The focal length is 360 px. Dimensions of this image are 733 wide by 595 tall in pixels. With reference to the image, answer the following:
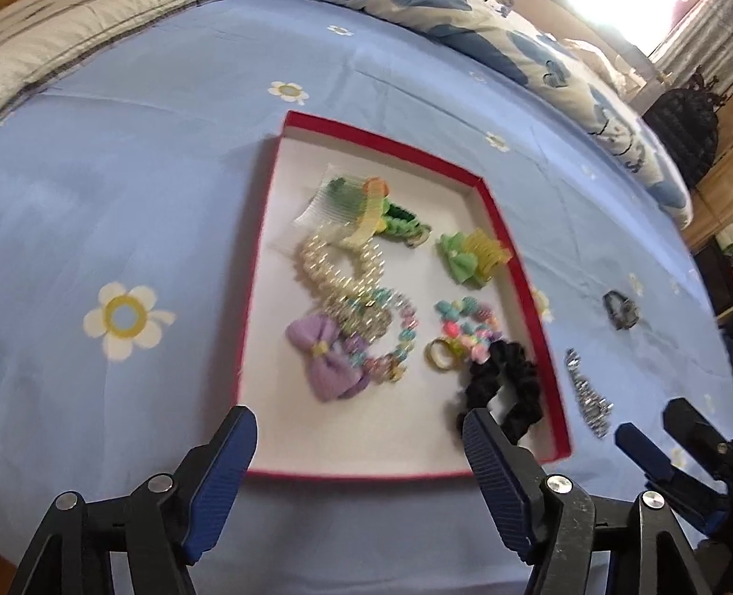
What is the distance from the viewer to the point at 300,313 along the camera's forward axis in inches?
8.12

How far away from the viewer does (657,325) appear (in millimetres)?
450

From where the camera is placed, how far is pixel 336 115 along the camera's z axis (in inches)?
13.77

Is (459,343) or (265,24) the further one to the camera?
(265,24)

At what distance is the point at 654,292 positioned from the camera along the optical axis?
0.513 meters

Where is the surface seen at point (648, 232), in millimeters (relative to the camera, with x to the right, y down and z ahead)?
(722, -180, 693)

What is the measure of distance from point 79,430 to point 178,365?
6.4 centimetres

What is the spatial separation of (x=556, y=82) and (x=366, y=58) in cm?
60.1

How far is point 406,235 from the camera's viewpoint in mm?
273

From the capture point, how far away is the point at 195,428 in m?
0.147

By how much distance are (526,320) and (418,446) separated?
14.2 centimetres

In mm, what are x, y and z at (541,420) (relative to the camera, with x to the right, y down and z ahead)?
(127, 87, 224)

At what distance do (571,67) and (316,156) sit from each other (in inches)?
38.99

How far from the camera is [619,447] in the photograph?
0.181 m

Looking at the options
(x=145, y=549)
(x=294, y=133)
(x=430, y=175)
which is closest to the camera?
(x=145, y=549)

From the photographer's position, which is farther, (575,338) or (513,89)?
(513,89)

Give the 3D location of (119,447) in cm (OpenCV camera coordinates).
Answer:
(-11.5, 6.8, 12.5)

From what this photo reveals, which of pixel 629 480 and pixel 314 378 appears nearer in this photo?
pixel 314 378

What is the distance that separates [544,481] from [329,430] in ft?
0.409

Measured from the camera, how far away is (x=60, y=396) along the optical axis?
0.121 meters

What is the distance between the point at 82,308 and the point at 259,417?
116mm

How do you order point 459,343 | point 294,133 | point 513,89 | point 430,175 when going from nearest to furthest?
1. point 459,343
2. point 294,133
3. point 430,175
4. point 513,89

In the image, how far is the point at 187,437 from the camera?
0.468ft
